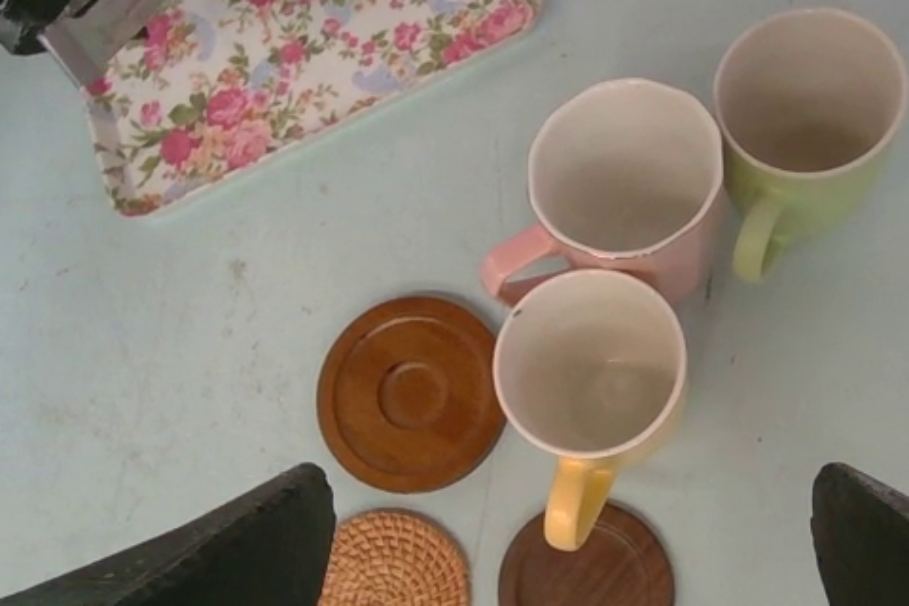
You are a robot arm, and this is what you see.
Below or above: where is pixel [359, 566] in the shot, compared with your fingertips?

Pixel [359, 566] appears below the fingertips in the shot.

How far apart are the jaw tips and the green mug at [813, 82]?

Close to 0.300 m.

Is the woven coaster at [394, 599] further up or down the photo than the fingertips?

In the photo, the woven coaster at [394, 599] appears further down.

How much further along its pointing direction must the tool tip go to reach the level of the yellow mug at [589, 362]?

Close to 0.192 m.

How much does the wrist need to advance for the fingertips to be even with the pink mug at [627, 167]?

Around 0.240 m forward.

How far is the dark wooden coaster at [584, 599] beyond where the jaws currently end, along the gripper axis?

That'd be 0.095 m.

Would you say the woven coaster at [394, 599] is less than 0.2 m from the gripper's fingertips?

no

